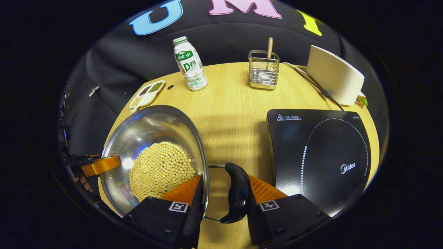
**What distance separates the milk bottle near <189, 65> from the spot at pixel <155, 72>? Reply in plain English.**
About 444 millimetres, straight-line.

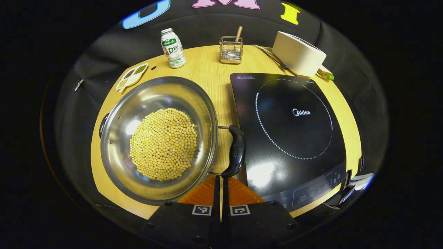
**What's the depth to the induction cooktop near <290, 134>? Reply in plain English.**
157 millimetres.

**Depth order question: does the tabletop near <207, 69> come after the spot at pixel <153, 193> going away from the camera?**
yes

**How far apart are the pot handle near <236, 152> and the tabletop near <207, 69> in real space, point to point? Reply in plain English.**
Straight line: 329 millimetres.

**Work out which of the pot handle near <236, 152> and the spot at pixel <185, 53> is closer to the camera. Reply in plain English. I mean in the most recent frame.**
That's the pot handle near <236, 152>.

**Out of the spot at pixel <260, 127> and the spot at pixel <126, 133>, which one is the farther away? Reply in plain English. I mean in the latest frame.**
The spot at pixel <126, 133> is the more distant one.

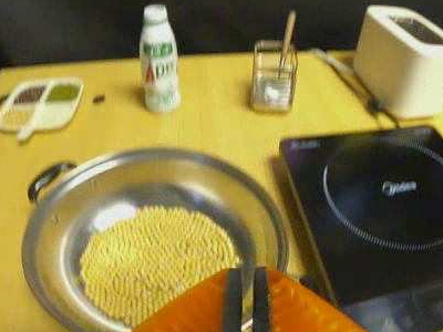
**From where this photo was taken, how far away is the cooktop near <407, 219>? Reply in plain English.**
I'd estimate 365 millimetres.

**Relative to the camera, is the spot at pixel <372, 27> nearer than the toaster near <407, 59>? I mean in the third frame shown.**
no

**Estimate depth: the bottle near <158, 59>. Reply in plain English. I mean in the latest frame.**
It's 543 millimetres away.

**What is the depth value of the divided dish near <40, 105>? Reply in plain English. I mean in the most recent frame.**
About 613 millimetres.

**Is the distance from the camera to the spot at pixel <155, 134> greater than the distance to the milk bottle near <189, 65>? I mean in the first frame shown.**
no

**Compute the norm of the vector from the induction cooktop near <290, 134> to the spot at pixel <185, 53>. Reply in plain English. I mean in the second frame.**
556 millimetres

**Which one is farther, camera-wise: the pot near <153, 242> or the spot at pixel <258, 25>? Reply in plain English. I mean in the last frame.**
The more distant is the spot at pixel <258, 25>.

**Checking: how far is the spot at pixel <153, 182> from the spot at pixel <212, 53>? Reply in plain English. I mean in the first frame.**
Around 651 millimetres.

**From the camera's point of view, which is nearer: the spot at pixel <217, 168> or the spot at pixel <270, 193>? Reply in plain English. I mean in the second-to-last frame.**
The spot at pixel <270, 193>.

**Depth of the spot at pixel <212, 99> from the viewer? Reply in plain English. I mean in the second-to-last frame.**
Maybe 264 millimetres.

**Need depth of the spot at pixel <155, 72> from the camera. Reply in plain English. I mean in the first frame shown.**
It's roughly 500 millimetres from the lens.

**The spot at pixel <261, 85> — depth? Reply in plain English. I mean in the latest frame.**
I'd estimate 608 millimetres.

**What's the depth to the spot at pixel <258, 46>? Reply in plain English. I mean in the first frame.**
It's about 411 millimetres away.

